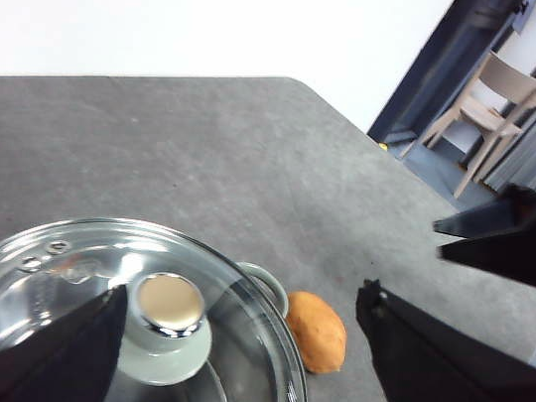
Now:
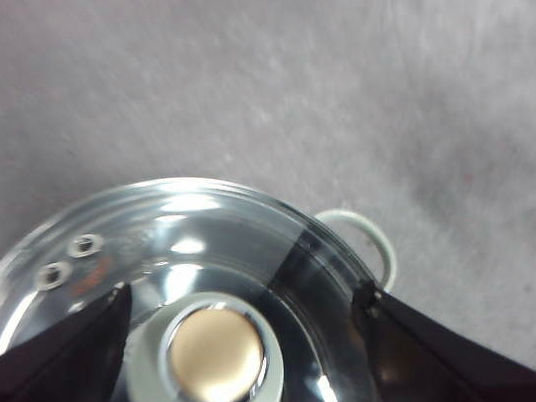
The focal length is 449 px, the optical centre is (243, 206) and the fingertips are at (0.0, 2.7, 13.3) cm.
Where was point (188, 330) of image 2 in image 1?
[151, 285]
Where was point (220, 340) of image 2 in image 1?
[174, 294]
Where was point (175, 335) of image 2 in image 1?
[141, 287]
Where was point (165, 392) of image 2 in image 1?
[135, 322]
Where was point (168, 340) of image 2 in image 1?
[137, 290]
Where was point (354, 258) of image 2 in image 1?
[265, 296]
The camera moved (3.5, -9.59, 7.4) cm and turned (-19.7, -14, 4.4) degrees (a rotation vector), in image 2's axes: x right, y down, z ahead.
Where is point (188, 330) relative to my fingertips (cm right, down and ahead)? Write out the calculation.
Match in image 1: (151, 285)
Lens distortion: small
Without the rotation = (151, 285) rotated by (19.7, 14, -4.4) degrees = (263, 131)
Shift in y = 131 − 330 = -199 px
Pixels from centre = 131 − 206 = -75 px
Depth = (focal length × move down − pixels from centre × move ahead) ÷ shift = (449 × (-9.59) − (-75) × 7.4) ÷ (-199) = (-4305.91 − (-555)) ÷ (-199) = -3750.91 ÷ (-199) = 18.8 cm
Right of the camera = (x − centre x) × depth ÷ focal length = (188 − 243) × 18.8 ÷ 449 = -2.3 cm
Down from the camera = (y − centre y) × depth ÷ focal length = (330 − 206) × 18.8 ÷ 449 = 5.2 cm
Offset = (right, down, depth) − fingertips = (-2.3, 5.2, 18.8) − (0.0, 2.7, 13.3) = (-2.3, 2.5, 5.5) cm
Between the fingers? no
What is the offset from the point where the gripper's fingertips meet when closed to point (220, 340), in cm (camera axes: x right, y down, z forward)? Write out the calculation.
Match in image 1: (174, 294)
Lens distortion: small
Without the rotation = (174, 294) rotated by (19.7, 14, -4.4) degrees = (286, 138)
Shift in y = 138 − 340 = -202 px
Pixels from centre = 138 − 206 = -68 px
Depth = (focal length × move down − pixels from centre × move ahead) ÷ shift = (449 × (-9.59) − (-68) × 7.4) ÷ (-202) = (-4305.91 − (-503.2)) ÷ (-202) = -3802.71 ÷ (-202) = 18.8 cm
Right of the camera = (x − centre x) × depth ÷ focal length = (220 − 243) × 18.8 ÷ 449 = -1.0 cm
Down from the camera = (y − centre y) × depth ÷ focal length = (340 − 206) × 18.8 ÷ 449 = 5.6 cm
Offset = (right, down, depth) − fingertips = (-1.0, 5.6, 18.8) − (0.0, 2.7, 13.3) = (-1.0, 2.9, 5.5) cm
Between the fingers? no
